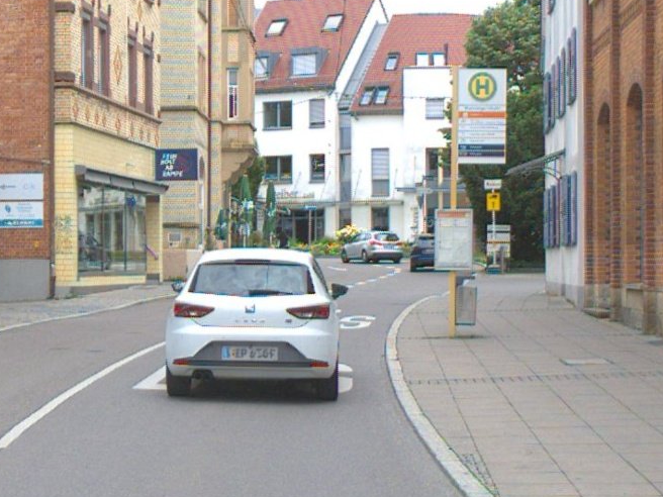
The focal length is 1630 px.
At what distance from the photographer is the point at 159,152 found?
47953 mm

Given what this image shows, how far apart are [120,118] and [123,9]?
302 centimetres

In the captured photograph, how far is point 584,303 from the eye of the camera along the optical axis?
105 feet

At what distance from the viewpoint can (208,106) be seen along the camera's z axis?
2312 inches

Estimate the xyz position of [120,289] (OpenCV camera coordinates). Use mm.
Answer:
(-5500, 1012, 42327)

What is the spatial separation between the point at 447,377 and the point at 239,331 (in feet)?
12.4

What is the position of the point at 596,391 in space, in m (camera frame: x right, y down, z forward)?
(2.59, 1.34, 16.33)

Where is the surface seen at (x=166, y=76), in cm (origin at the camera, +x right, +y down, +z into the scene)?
(-562, -557, 5522)

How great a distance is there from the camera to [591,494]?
10.4 metres

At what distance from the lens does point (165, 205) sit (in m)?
55.1

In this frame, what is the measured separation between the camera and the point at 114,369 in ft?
62.5

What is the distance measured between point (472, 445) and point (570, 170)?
2171cm

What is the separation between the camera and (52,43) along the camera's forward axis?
129ft

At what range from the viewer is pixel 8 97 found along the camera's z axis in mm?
39389

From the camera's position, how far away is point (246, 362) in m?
15.3
